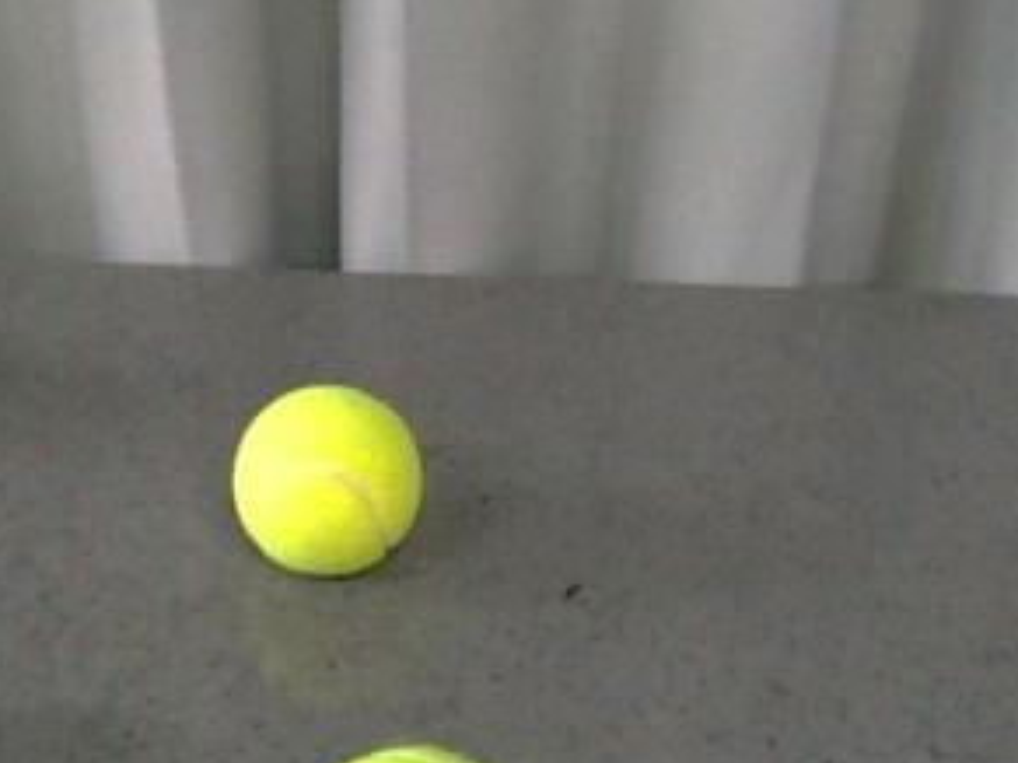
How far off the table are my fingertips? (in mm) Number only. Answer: 276
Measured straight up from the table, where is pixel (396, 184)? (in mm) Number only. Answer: 53
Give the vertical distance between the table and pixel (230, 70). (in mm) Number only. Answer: 105
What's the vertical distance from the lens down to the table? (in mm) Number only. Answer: 345
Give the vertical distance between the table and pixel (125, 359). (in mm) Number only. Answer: 0
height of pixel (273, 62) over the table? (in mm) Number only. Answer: 102
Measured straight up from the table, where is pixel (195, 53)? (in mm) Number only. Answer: 117
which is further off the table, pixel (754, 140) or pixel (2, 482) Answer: pixel (754, 140)
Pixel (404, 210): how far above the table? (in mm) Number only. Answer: 38
